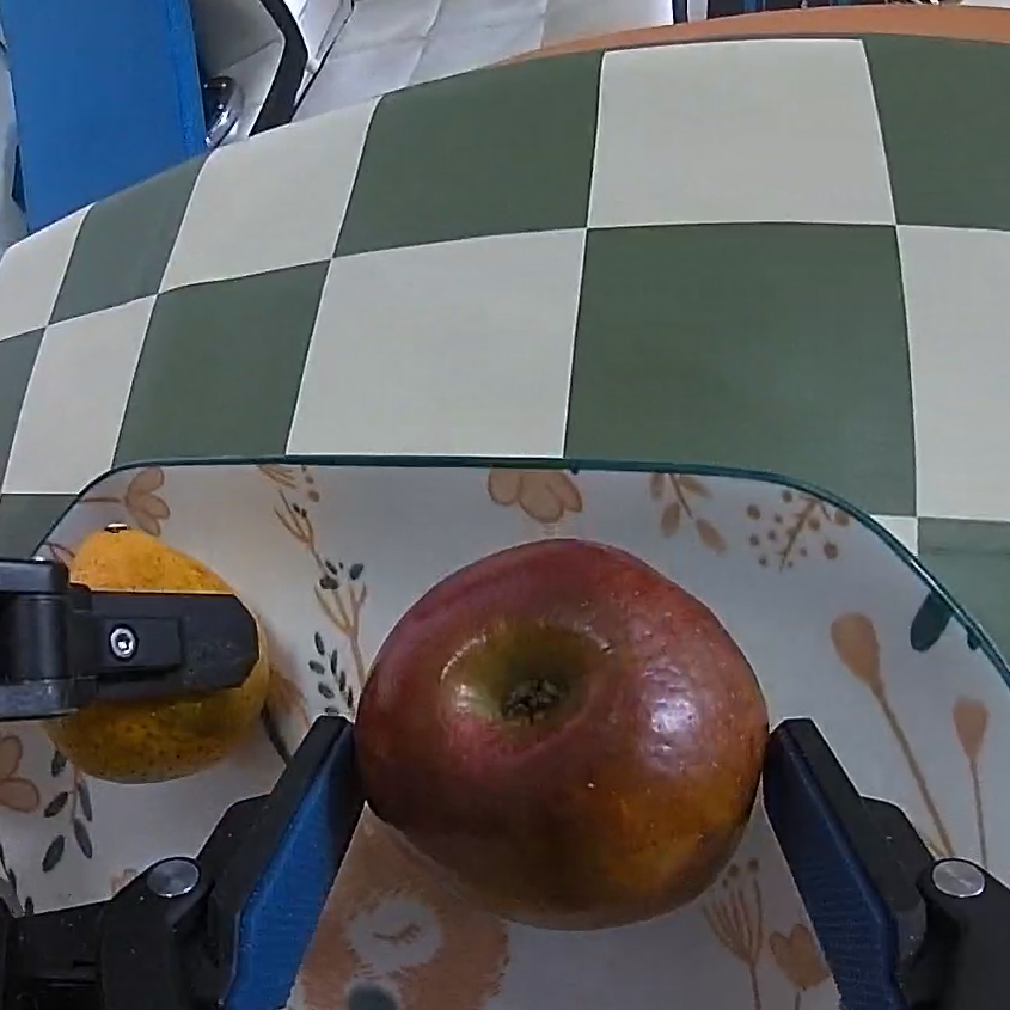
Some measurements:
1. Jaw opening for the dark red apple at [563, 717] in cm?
Roughly 5.9 centimeters.
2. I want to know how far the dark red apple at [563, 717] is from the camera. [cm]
Roughly 9.4 centimeters.
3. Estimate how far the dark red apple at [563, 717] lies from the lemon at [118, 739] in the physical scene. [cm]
Roughly 9.3 centimeters.
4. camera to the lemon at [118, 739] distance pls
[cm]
Roughly 12.3 centimeters.
